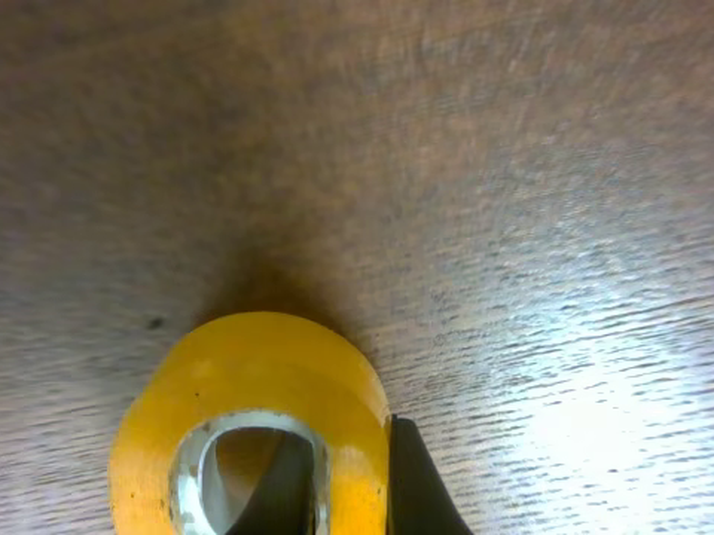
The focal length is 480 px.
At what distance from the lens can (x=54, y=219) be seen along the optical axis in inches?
3.56

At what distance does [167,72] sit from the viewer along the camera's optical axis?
0.082 metres

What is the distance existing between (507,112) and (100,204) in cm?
7.6

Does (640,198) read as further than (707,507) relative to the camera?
No

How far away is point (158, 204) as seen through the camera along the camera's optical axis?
0.294 feet

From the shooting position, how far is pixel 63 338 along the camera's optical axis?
9.9 cm

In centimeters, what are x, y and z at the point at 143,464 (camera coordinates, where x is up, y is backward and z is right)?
(-3.3, -8.1, -3.6)

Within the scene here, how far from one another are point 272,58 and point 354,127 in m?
0.018

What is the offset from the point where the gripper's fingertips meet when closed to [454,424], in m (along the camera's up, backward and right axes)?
(0.000, -0.012, 0.022)

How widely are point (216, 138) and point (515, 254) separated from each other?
6.0 cm

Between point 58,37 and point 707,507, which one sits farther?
point 707,507

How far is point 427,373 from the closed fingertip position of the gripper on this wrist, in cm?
2.1

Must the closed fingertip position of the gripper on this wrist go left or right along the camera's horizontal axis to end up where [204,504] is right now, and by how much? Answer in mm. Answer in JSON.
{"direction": "left", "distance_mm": 27}

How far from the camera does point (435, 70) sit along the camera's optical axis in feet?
0.272

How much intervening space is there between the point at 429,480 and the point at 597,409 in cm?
5.7

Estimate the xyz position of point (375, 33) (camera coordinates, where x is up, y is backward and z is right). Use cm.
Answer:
(3.9, -8.1, 0.3)

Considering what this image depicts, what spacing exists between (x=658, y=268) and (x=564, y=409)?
36 millimetres

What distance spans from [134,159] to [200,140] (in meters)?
0.013

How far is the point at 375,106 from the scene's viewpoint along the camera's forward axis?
0.085 meters

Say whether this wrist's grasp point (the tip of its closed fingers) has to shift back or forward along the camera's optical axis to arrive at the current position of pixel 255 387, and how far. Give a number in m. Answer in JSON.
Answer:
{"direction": "back", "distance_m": 0.018}

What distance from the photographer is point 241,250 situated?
0.304 feet

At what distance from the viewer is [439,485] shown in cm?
6.7

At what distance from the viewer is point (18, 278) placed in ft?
0.309

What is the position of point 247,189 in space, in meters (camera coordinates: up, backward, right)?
(0.014, -0.089, -0.020)
